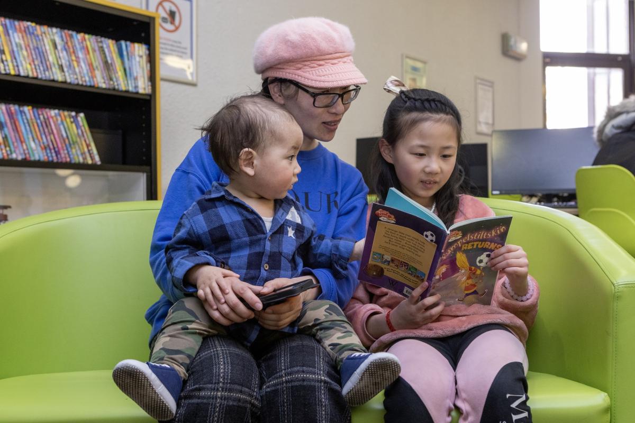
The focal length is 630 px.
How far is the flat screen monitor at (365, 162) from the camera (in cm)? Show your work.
Endpoints: (372, 137), (369, 193)
True size ≈ 34.2 cm
Apparent size = √((372 − 369)² + (193 − 137)²) = 56 px
Depth = focal length × true size ÷ apparent size = 630 × 34.2 ÷ 56 = 384.8 cm
